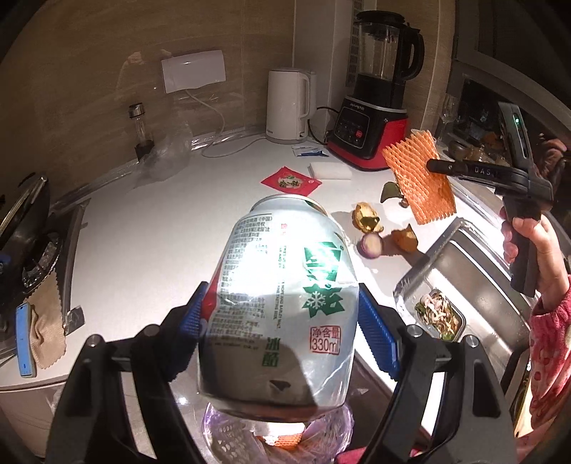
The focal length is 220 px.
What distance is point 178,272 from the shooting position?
1.087 ft

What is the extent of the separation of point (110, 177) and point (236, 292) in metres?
0.726

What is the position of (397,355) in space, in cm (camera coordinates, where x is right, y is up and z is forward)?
(4.3, -4.5, 6.4)

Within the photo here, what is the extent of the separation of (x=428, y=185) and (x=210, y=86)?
0.661 m

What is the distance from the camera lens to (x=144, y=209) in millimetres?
447

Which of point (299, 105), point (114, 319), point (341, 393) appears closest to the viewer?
point (341, 393)

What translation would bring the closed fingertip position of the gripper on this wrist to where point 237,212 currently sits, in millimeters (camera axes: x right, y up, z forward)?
(-89, 75, 308)

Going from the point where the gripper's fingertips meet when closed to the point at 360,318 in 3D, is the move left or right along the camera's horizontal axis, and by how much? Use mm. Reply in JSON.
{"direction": "right", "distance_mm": 40}

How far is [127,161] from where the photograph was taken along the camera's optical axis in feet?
1.823

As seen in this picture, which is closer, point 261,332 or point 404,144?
point 261,332

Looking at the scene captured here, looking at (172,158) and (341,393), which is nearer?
(341,393)

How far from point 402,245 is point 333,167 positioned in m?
0.281

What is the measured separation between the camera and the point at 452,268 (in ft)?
1.123

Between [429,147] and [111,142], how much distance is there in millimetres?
785

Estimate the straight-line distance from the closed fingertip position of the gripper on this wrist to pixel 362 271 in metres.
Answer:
0.252

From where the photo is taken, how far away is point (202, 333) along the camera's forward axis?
0.279ft

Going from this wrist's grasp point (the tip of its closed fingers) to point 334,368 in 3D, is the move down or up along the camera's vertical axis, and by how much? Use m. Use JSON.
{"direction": "down", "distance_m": 0.022}

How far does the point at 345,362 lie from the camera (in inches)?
3.24

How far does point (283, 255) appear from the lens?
9.9 centimetres

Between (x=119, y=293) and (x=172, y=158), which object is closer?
(x=119, y=293)

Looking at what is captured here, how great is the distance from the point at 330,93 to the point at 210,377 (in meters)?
0.749

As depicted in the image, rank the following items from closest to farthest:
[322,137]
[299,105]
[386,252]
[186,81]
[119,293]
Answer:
[119,293]
[386,252]
[186,81]
[299,105]
[322,137]

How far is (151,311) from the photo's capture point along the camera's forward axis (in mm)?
277

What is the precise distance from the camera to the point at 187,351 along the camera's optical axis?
7.6 cm

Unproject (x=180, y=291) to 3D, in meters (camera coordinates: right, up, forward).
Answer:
(-0.157, -0.091, 0.306)

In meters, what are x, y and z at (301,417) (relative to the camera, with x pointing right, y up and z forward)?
(0.008, -0.073, 0.064)

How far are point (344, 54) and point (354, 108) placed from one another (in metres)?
0.221
